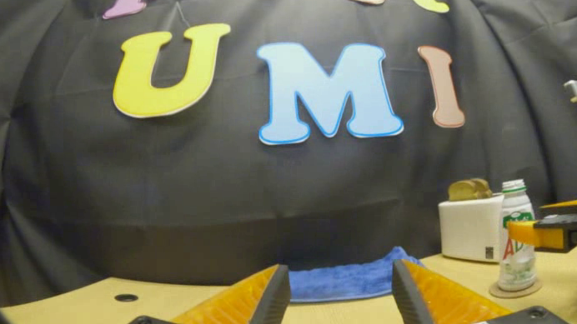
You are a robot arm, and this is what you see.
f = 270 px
The camera depth at the toaster at (469, 230) is 511 mm.
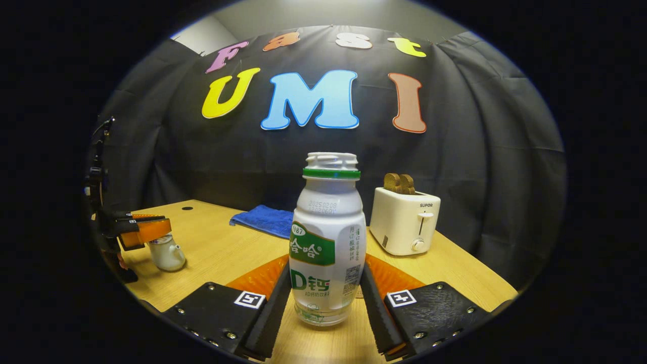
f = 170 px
The camera depth at pixel (350, 299) is 104 mm.
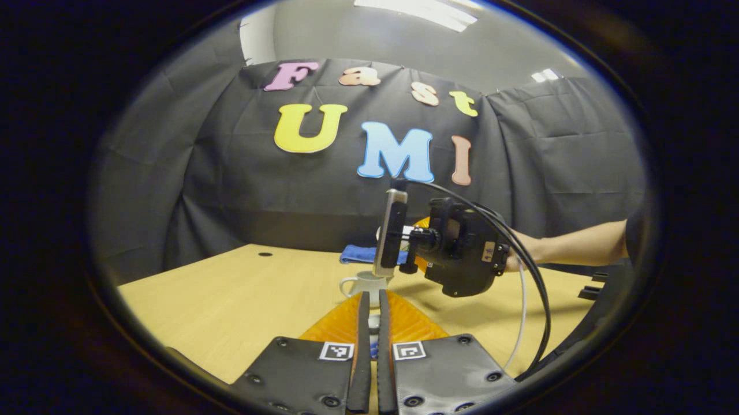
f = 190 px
The camera depth at the table at (231, 299) is 266 mm.
